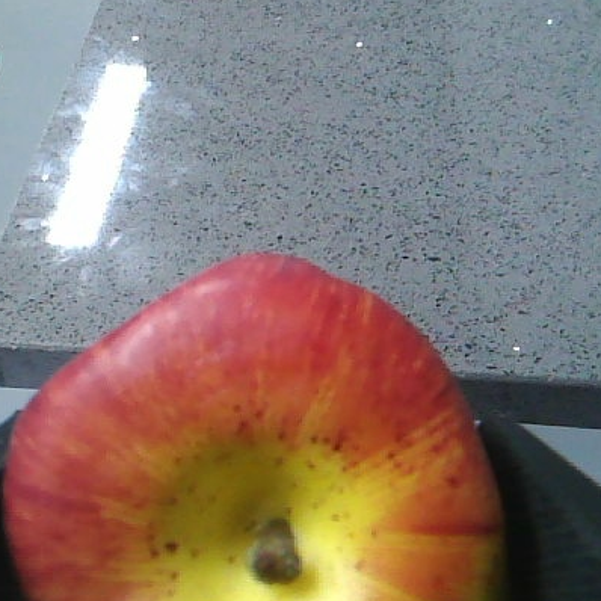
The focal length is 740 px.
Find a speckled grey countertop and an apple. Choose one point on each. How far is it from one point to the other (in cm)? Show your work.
Speckled grey countertop: pixel (422, 141), depth ≈ 42.2 cm
Apple: pixel (257, 471), depth ≈ 9.3 cm
Difference in the image plane ≈ 13.6 cm
Depth difference = 42.2 - 9.3 = 32.9 cm
Distance = √(difference in the image plane² + depth difference²) = √(13.6² + 32.9²) = 35.6 cm
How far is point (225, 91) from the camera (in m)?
0.458
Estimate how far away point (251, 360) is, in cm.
9.3
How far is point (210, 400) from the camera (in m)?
0.091
